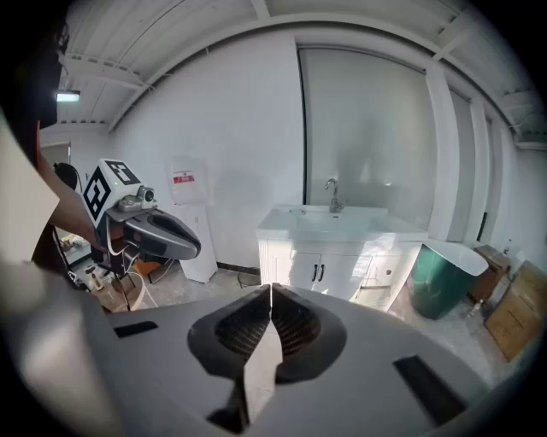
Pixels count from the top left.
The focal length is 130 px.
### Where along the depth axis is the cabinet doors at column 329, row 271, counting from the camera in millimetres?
It's 655 mm away.

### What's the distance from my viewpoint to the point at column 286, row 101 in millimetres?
792 mm.

